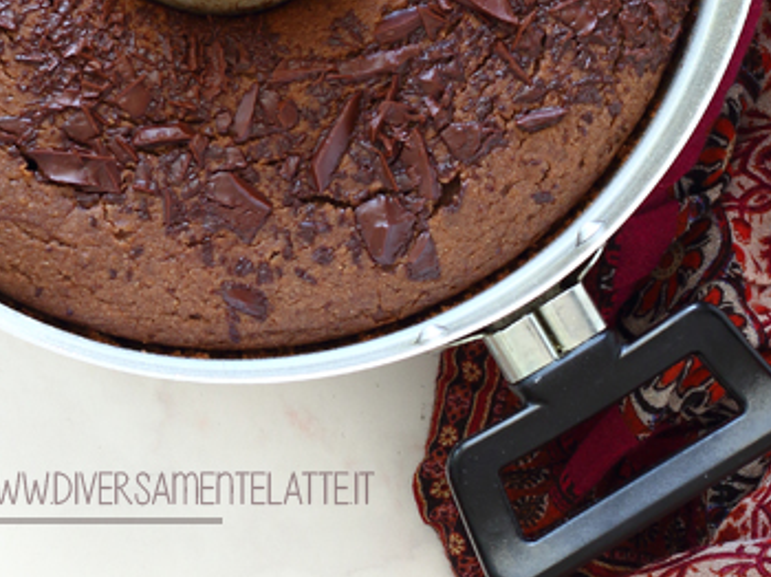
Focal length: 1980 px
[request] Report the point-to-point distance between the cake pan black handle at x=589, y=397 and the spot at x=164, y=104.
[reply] Measured in 3D, the distance from the cake pan black handle at x=589, y=397 to the spot at x=164, y=104 is 121 mm.
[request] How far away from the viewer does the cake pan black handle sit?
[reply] The range from the camera to the cake pan black handle is 461 mm.
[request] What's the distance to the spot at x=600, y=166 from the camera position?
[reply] By my estimate, the spot at x=600, y=166 is 454 mm from the camera.
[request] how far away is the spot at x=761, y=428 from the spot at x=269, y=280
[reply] Measured in 3D, the distance from the spot at x=269, y=280 to the spot at x=761, y=428 is 123 mm.
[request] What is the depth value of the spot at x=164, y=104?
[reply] The camera sees the spot at x=164, y=104 at a depth of 444 mm.
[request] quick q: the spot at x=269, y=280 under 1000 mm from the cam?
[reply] yes
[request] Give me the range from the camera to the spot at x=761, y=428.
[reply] From the viewpoint of this photo, the spot at x=761, y=428 is 467 mm away.
